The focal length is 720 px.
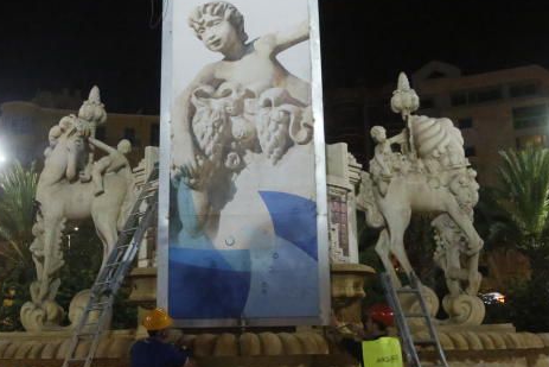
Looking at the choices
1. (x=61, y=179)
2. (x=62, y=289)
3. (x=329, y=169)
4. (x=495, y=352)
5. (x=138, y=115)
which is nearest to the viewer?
(x=495, y=352)

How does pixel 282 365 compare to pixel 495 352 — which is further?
pixel 495 352

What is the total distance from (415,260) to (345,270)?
21963 millimetres

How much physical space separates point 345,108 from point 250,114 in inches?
2476

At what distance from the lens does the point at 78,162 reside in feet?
33.2

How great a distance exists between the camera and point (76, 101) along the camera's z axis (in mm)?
71460

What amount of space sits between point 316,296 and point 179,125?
2298mm

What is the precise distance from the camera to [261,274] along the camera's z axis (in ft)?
23.6

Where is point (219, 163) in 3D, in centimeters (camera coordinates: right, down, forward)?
(-57, -21, 750)

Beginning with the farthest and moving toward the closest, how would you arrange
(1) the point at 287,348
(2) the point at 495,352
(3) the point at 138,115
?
1. (3) the point at 138,115
2. (2) the point at 495,352
3. (1) the point at 287,348

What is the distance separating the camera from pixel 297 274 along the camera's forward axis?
7.16 meters

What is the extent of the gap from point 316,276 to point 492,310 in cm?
2023

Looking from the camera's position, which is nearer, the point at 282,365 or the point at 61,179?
the point at 282,365

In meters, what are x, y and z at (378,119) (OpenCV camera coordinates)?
(10.08, -6.23, 69.70)

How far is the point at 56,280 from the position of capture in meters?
10.2

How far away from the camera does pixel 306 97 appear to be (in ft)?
25.4

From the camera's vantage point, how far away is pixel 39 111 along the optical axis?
66365 mm

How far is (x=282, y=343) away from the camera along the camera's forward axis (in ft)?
20.1

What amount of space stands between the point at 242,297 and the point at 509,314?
18.9m

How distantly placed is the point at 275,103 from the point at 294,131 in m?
0.37

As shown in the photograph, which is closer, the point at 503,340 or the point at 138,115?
the point at 503,340

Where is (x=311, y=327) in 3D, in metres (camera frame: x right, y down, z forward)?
(0.37, 1.44, 7.27)

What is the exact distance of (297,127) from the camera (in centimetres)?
765
